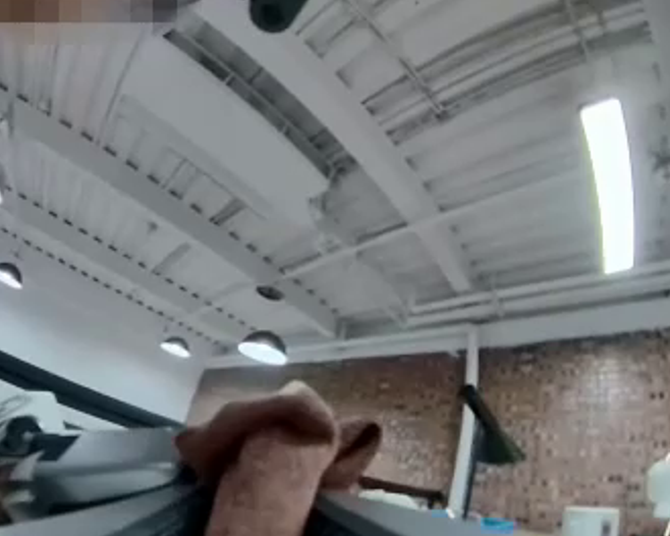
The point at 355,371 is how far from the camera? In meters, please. About 3.846 meters
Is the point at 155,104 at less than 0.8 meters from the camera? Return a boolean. False
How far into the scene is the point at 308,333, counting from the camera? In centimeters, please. About 482.1 centimeters
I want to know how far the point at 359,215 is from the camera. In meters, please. About 2.805 meters
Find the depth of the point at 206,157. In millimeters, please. About 2308 millimeters
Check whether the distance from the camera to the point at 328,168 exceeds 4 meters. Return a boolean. False
